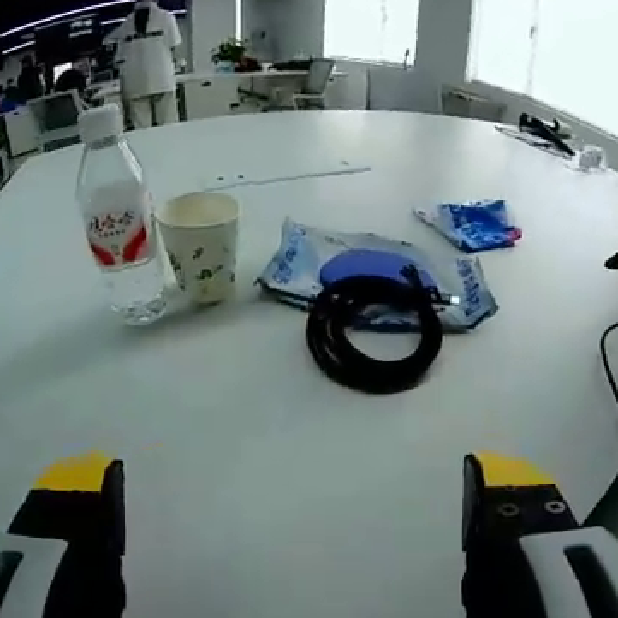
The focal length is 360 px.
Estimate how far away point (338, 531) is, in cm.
16.8
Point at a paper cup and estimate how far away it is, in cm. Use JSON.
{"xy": [189, 250], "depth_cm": 26.7}
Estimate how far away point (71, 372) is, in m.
0.244
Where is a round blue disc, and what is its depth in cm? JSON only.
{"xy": [356, 262], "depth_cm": 34.5}
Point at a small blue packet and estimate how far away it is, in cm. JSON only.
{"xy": [475, 225], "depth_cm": 43.0}
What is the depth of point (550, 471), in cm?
18.4
